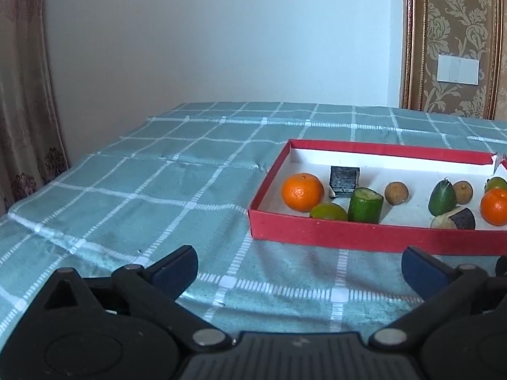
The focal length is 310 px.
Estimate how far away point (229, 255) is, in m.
0.266
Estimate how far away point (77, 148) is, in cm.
94.7
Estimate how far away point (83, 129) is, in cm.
92.4
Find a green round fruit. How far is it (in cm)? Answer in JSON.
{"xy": [325, 210], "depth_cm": 27.7}
